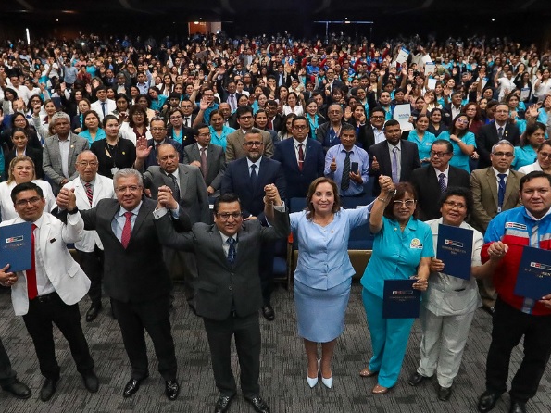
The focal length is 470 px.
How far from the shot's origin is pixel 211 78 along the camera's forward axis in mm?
10079

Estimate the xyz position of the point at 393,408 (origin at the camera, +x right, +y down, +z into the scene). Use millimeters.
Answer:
(776, 1337, 3117)

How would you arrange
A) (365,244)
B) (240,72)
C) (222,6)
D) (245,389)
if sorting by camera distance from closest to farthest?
(245,389), (365,244), (240,72), (222,6)

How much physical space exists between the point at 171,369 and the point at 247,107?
3.18 m

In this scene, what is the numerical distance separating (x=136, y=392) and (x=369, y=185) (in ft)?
10.3

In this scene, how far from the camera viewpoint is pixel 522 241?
267cm

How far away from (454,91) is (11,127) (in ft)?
23.8

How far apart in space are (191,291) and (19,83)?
26.8 feet

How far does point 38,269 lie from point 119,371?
1.09m

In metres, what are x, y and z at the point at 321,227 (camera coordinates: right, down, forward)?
(0.28, 0.13, 2.88)

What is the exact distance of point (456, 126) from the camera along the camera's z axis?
5.43 metres

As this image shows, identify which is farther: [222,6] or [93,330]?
[222,6]

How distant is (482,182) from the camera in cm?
406

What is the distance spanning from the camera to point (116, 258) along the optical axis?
287 centimetres

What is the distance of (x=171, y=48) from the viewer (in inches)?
678

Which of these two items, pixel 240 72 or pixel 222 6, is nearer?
pixel 240 72

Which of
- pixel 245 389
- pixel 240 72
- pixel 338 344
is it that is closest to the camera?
pixel 245 389

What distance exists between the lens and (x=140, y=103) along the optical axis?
7.06 m

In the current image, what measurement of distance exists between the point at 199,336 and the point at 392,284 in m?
1.86

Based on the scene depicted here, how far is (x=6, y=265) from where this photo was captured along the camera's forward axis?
8.69 feet

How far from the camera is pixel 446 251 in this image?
2707 mm

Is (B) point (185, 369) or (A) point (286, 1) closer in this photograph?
(B) point (185, 369)

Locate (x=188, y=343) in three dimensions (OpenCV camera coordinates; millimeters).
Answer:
(-711, 1113, 3817)
